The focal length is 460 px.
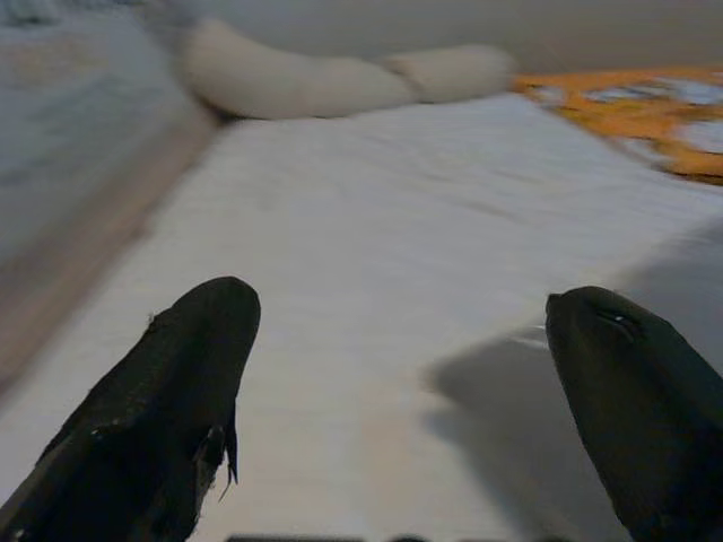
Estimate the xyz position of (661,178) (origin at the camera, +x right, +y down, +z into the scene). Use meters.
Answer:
(0.390, -0.125, 0.598)

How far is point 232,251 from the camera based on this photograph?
0.535 m

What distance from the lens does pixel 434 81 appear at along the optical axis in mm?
969

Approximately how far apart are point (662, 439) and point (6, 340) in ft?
1.576

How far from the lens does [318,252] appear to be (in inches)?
20.31

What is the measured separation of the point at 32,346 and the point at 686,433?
48.3cm

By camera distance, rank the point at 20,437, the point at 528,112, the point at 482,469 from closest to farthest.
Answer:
the point at 482,469 → the point at 20,437 → the point at 528,112

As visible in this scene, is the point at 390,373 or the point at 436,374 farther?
the point at 390,373

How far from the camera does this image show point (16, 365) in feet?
1.261

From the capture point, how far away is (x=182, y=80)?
867 mm

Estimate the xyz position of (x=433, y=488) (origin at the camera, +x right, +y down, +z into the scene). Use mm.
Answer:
(40, 125, 268)

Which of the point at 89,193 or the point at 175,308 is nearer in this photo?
the point at 175,308

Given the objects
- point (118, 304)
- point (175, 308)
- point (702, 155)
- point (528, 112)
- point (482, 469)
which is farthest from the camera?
point (528, 112)

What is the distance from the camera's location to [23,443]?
0.328 metres

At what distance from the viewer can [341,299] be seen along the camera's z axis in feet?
1.433

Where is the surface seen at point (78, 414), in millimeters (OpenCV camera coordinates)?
(-37, 18, 59)

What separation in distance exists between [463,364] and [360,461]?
9.0 cm

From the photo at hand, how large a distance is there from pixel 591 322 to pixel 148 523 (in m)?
0.078

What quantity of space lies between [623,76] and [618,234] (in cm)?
66.7

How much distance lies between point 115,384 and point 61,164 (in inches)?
22.11

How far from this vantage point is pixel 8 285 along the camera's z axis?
1.365ft

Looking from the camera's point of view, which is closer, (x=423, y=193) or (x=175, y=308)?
(x=175, y=308)

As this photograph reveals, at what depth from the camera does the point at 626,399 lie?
73 mm
